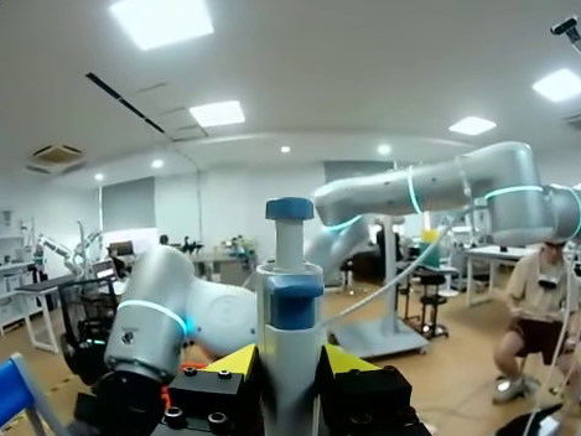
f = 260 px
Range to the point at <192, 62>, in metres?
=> 1.88
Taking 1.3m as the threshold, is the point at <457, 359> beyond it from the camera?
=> Yes.
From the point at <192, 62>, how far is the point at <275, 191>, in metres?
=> 3.63
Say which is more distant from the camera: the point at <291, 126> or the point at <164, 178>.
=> point at <164, 178>
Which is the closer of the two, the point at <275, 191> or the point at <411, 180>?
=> point at <411, 180>
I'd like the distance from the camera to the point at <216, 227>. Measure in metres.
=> 5.20
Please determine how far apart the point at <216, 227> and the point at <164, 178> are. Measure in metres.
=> 1.65
